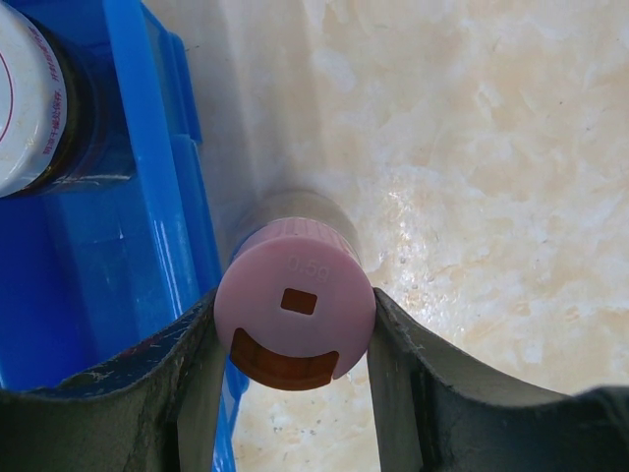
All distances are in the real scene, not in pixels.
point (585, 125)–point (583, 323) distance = 4.3 in
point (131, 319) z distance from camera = 9.0 in
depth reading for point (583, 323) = 9.4 in
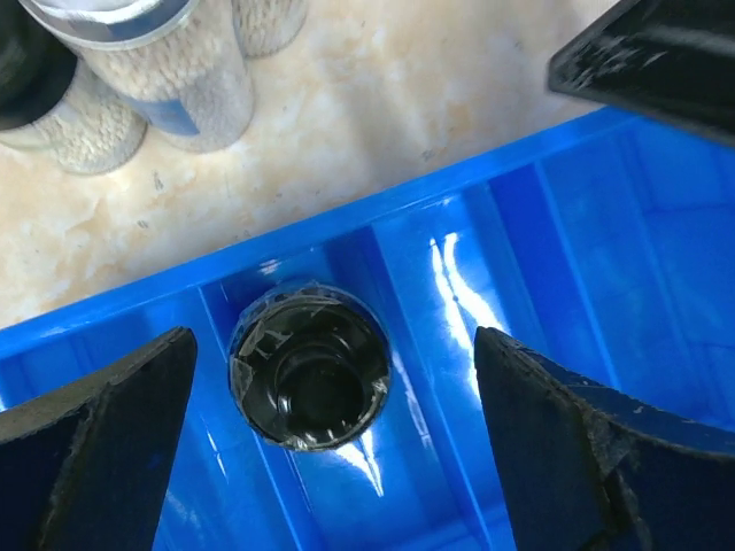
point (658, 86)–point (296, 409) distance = 5.5 in
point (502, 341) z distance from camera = 5.2 in
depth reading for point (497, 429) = 5.2 in
